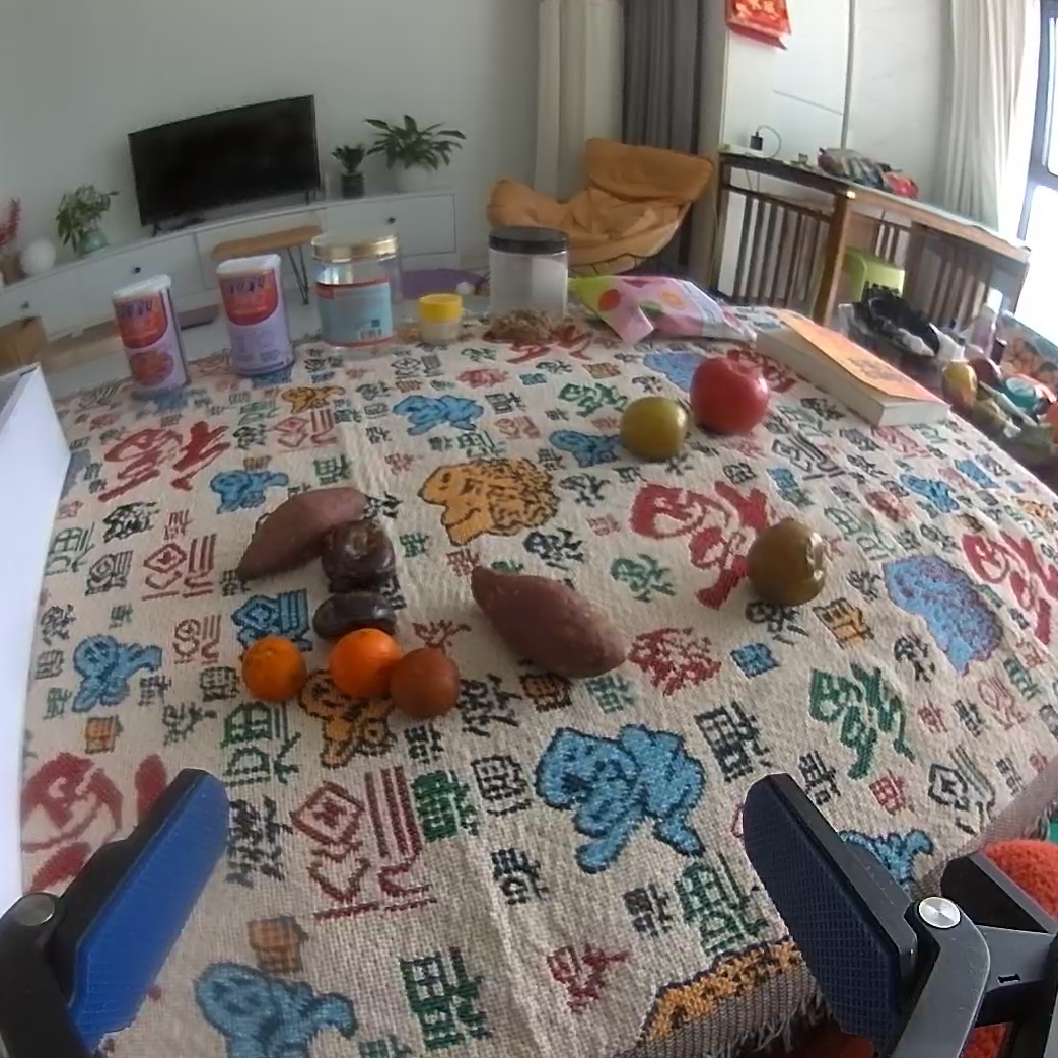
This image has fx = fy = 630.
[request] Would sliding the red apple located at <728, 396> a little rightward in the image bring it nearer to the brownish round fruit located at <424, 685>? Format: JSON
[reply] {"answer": "no"}
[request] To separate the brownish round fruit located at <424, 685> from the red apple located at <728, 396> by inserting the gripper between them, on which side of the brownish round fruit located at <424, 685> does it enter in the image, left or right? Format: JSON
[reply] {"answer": "right"}
